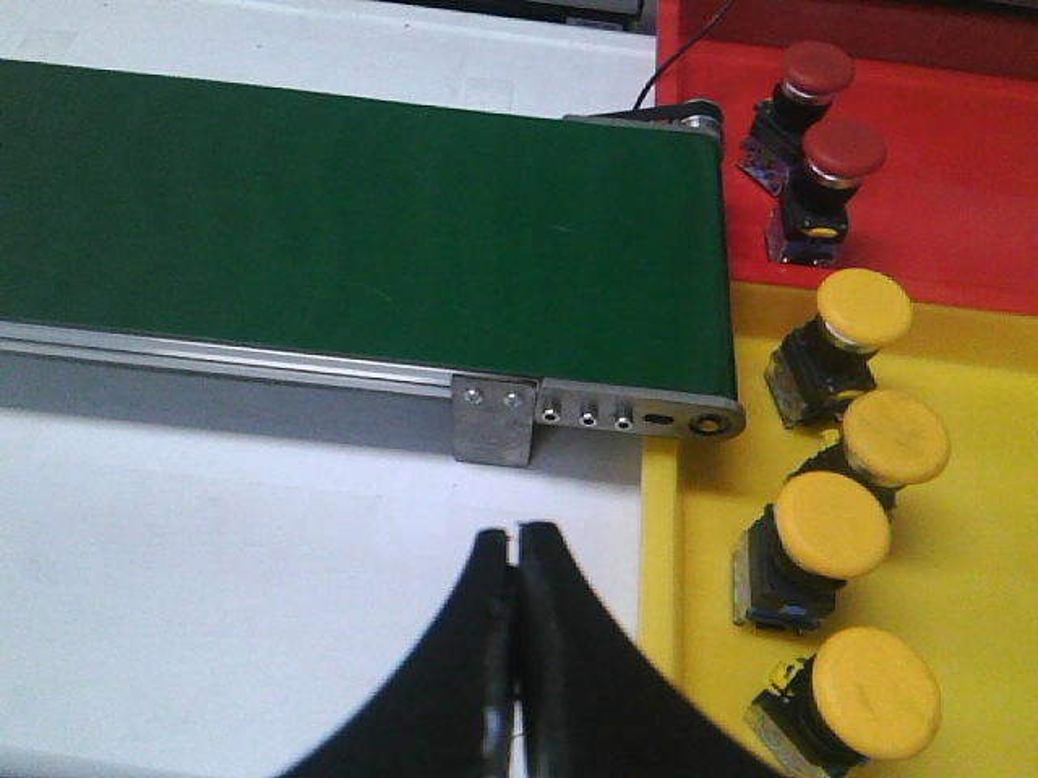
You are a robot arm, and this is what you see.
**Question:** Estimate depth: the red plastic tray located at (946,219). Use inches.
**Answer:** 18.2 inches

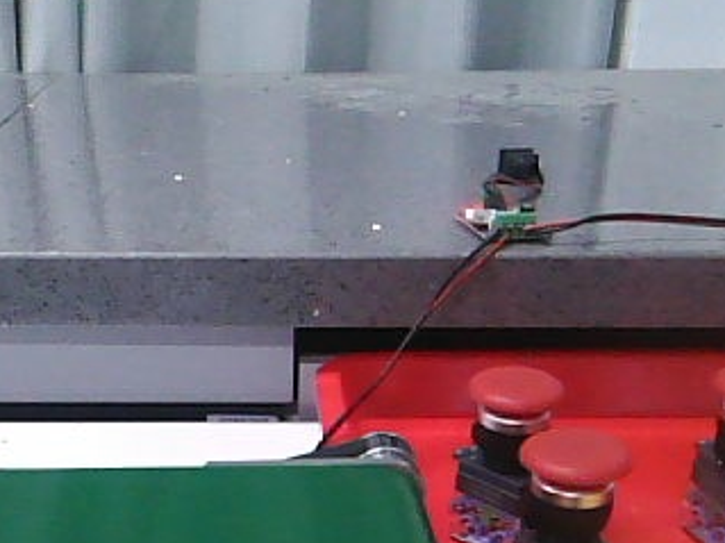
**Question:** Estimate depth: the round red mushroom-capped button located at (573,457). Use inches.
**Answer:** 15.6 inches

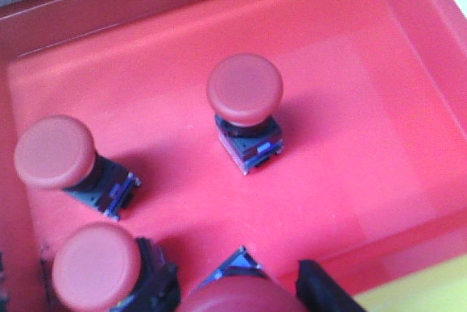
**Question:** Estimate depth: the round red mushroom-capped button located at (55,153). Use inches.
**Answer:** 7.6 inches

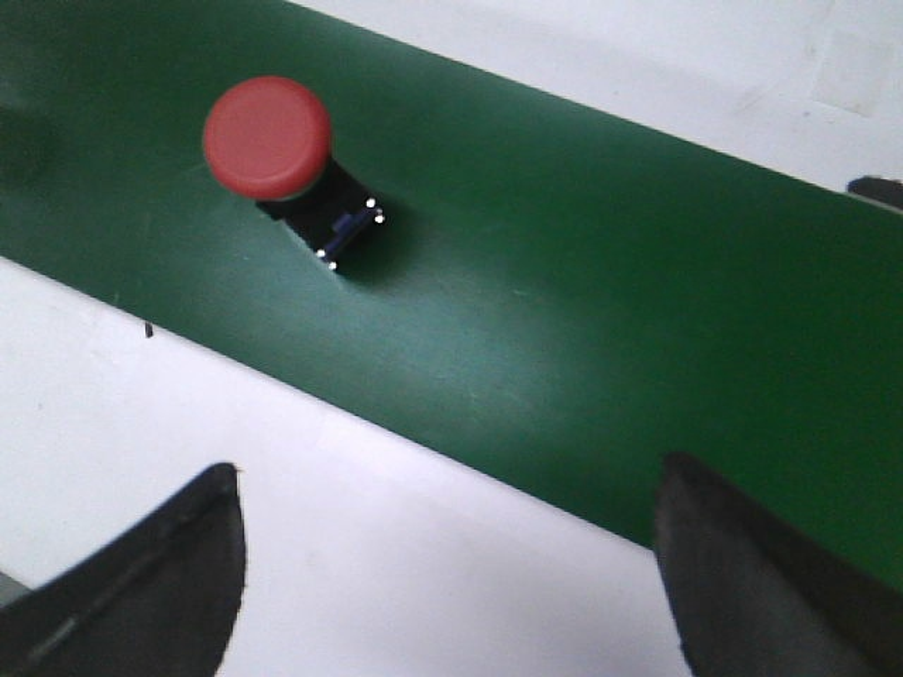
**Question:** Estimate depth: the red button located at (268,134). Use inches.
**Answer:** 7.4 inches

